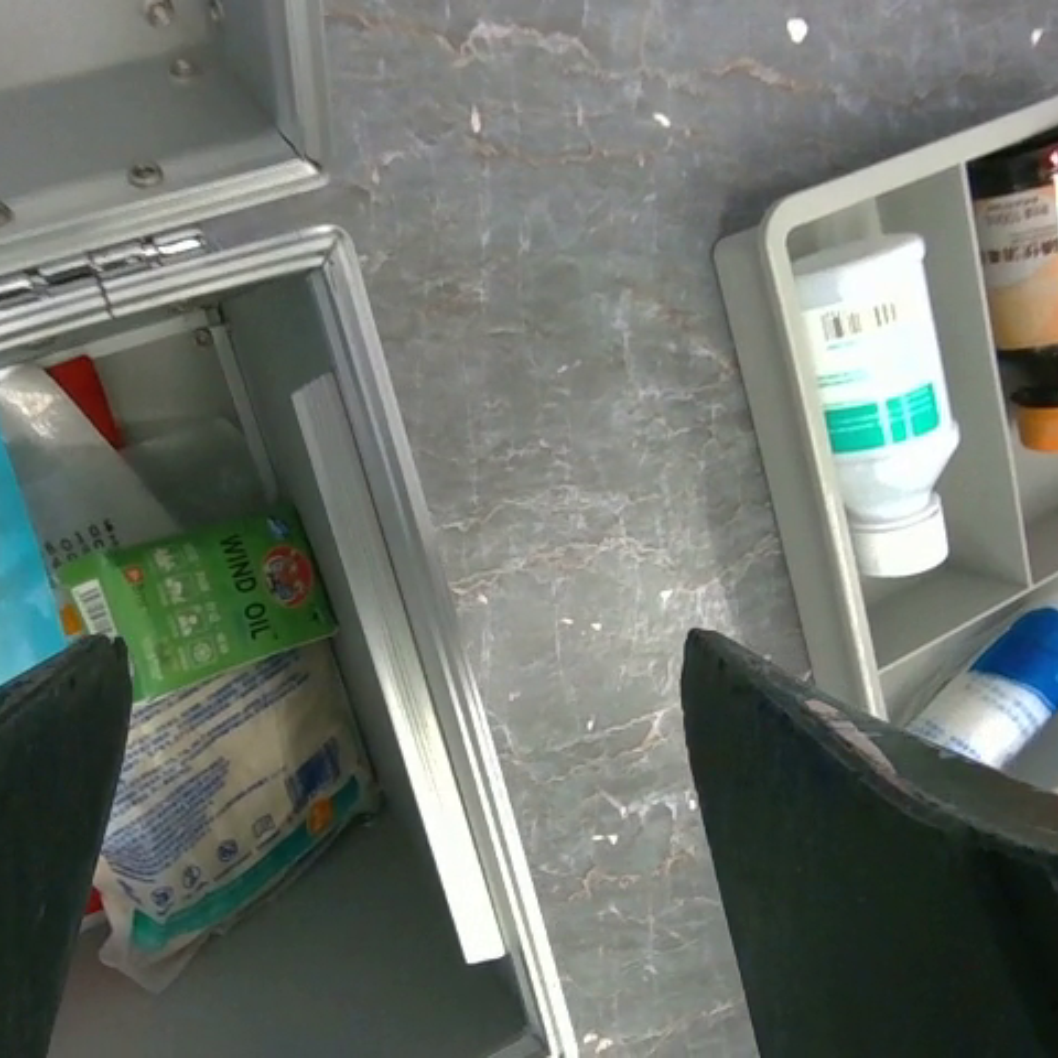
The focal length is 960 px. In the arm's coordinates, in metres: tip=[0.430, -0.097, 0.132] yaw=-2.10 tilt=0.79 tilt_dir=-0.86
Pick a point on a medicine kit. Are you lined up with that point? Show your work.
Medicine kit: at (402, 638)
Going straight down, the gripper lands at: (375, 629)
Offset right in the image ~ 0.004 m
Offset up in the image ~ -0.001 m
Image right, in the arm's axes = (cos(yaw), sin(yaw)) = (cos(-2.10), sin(-2.10)) = (-0.505, -0.863)
Image up, in the arm's axes = (-sin(yaw), cos(yaw)) = (0.863, -0.505)
Move = offset right * image right + offset up * image up = 0.004 * (-0.505, -0.863) + (-0.001) * (0.863, -0.505) = (-0.003, -0.003) m
Goal = tip + move = (0.430, -0.097) + (-0.003, -0.003) = (0.427, -0.100) m
Length of the move = sqrt((-0.003)**2 + (-0.003)**2) = 0.004 m
Lined up (within 0.02 m)? 0.004 < 0.02, so yes
